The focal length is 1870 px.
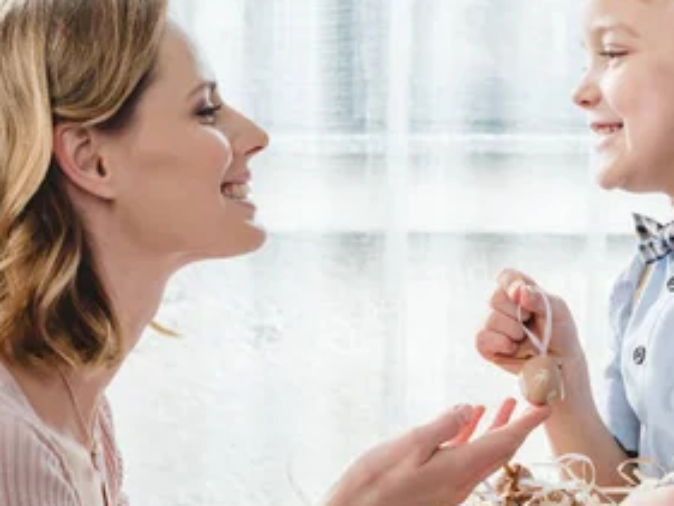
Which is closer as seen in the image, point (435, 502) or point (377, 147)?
point (435, 502)

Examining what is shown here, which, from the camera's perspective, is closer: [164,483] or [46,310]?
[46,310]

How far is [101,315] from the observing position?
1528 mm

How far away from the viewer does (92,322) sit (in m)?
1.51

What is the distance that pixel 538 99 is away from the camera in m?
3.49

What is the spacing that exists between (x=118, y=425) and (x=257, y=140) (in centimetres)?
192

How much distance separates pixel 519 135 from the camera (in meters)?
3.49

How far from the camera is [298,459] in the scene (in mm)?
3526

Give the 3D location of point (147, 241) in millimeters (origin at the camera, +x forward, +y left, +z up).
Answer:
(1596, 161, 10)

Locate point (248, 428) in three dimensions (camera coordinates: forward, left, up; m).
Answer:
(3.52, 0.17, -0.33)

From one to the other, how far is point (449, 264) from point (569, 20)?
0.50 meters

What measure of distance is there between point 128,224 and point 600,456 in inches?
18.8

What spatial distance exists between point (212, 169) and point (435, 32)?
1914mm

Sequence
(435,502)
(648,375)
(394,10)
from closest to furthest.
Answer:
(435,502)
(648,375)
(394,10)

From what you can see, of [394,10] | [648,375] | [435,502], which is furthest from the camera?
[394,10]

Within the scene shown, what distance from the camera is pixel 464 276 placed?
11.5 feet

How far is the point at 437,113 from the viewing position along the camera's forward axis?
137 inches

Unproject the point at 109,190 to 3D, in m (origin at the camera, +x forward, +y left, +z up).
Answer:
(1.56, 0.19, 0.05)

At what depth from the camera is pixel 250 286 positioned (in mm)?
3509

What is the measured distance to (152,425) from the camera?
11.6ft

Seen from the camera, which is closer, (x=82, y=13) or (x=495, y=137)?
(x=82, y=13)

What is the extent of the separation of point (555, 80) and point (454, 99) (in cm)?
19

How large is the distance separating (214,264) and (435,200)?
1.40 feet
